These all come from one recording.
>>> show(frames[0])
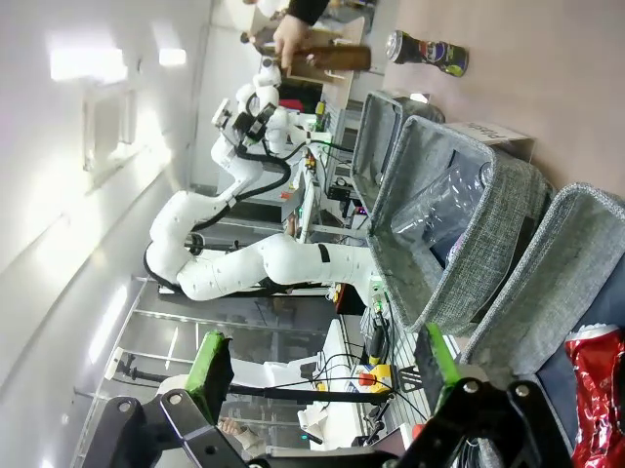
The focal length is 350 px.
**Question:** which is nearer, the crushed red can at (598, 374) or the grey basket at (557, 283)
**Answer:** The crushed red can

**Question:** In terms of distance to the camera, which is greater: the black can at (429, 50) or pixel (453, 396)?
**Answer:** The black can at (429, 50)

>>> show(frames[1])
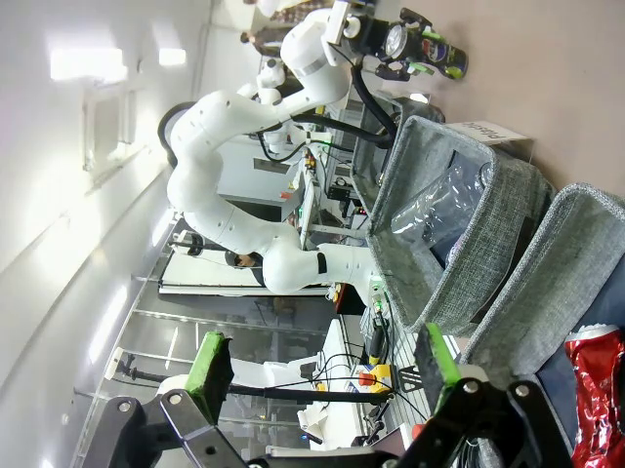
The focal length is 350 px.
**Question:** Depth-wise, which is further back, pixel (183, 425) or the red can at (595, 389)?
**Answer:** The red can at (595, 389)

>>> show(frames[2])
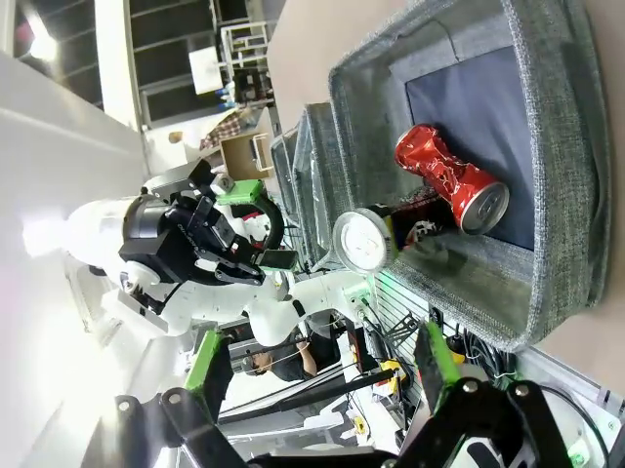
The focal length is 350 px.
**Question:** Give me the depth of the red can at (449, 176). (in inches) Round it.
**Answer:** 11 in

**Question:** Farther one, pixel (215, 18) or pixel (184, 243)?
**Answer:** Pixel (215, 18)

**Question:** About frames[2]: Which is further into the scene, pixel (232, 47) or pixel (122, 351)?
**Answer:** Pixel (232, 47)

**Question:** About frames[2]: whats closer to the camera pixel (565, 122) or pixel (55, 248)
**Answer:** Pixel (565, 122)

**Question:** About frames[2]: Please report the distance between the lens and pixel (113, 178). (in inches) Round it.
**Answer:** 149 in

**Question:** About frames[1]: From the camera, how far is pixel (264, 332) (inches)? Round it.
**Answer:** 153 in

